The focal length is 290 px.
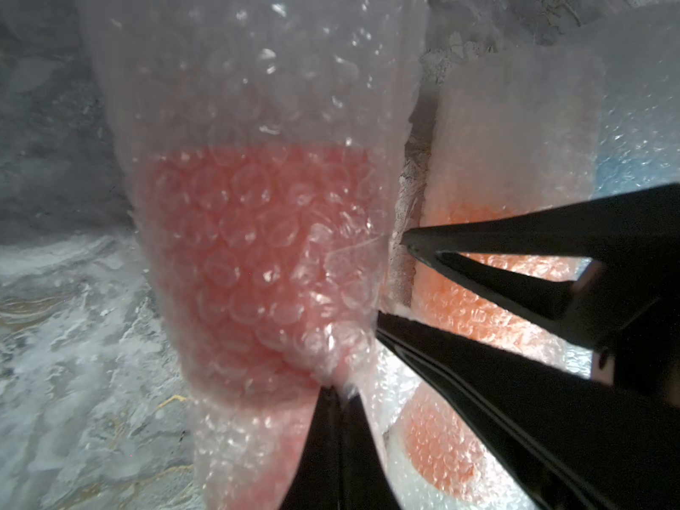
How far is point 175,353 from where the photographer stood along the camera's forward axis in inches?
6.02

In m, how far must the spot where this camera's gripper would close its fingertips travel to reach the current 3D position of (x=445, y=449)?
0.120

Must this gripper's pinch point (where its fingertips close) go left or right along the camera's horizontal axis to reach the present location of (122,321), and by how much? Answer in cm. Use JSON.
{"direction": "left", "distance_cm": 10.5}

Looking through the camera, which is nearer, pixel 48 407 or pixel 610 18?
pixel 48 407

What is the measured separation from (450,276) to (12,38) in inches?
7.59

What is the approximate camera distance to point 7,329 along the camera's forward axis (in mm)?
122

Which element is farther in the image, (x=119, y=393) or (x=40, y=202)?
(x=119, y=393)

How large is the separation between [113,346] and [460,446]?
0.195 metres

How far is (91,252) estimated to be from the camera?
127 millimetres

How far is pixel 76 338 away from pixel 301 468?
131 mm

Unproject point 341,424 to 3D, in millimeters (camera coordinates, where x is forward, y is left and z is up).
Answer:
(77, 0, -41)

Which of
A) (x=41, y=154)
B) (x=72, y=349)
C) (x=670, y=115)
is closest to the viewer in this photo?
(x=41, y=154)

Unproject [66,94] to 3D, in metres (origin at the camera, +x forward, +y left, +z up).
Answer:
(0.111, 0.108, 0.059)

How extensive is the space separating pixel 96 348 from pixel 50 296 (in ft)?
0.095

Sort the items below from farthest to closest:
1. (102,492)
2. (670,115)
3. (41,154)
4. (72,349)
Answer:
(670,115) → (102,492) → (72,349) → (41,154)

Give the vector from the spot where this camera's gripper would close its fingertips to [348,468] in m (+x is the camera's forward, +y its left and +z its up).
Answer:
(-0.033, 0.000, 0.003)

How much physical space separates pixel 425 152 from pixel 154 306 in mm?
183

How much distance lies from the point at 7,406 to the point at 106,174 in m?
0.104

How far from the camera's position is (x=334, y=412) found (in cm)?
8.1

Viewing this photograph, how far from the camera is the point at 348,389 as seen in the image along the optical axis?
90 millimetres

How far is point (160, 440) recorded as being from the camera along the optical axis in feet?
0.525

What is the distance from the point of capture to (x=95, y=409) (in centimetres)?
14.3

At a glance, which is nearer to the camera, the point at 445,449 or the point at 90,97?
the point at 90,97

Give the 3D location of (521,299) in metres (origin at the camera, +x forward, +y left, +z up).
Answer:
(0.118, -0.075, -0.017)

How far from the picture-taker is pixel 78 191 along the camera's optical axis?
0.120m

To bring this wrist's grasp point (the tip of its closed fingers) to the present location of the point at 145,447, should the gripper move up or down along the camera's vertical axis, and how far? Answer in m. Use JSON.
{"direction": "down", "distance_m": 0.049}

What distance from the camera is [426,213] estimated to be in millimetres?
181
